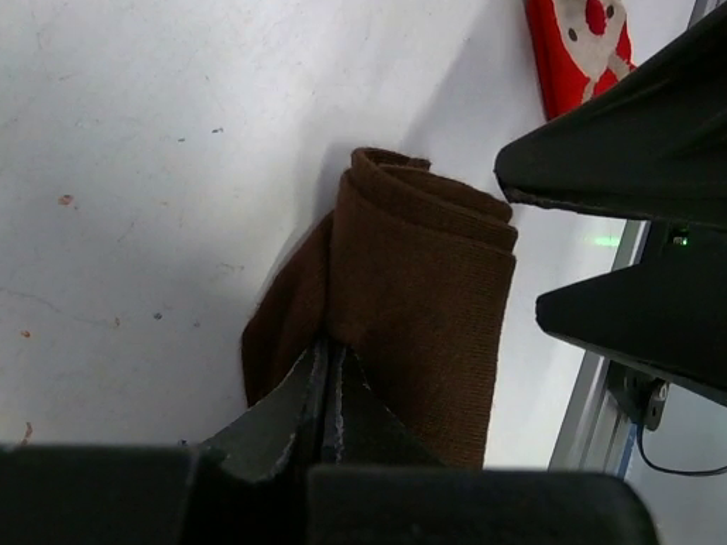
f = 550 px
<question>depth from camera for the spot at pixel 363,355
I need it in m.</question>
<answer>0.139 m</answer>
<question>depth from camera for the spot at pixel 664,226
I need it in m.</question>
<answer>0.329 m</answer>
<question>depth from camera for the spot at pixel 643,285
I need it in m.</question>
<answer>0.173 m</answer>
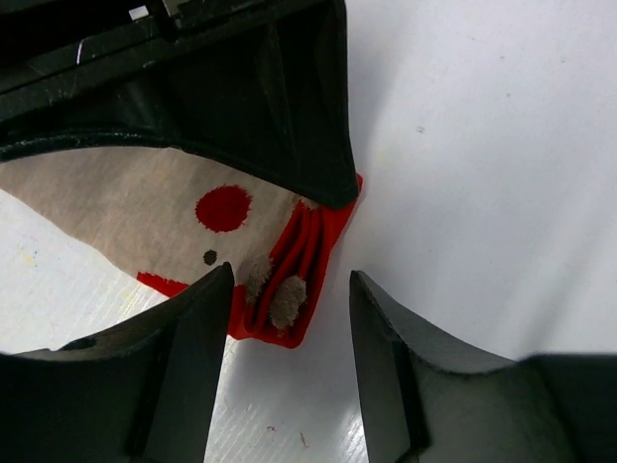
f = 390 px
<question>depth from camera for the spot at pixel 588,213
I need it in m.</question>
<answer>0.173 m</answer>
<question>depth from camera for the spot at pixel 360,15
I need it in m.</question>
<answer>0.189 m</answer>
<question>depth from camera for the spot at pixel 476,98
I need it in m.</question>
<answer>0.182 m</answer>
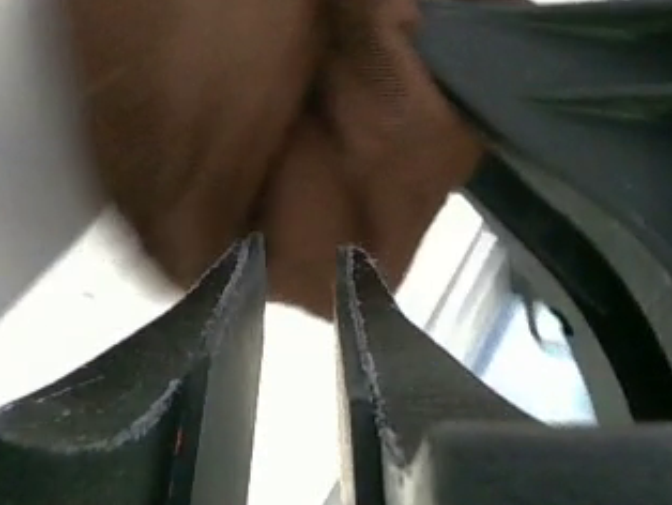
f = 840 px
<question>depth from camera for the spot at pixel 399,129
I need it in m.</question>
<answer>0.177 m</answer>
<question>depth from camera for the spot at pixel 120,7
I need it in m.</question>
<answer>0.137 m</answer>
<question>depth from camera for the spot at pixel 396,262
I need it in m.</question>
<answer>0.196 m</answer>
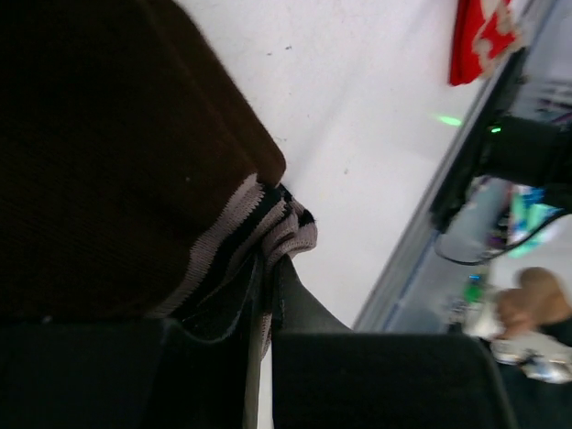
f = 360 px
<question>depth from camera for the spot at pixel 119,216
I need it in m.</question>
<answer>0.098 m</answer>
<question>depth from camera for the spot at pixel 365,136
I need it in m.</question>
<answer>0.195 m</answer>
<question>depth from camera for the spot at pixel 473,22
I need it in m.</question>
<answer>0.229 m</answer>
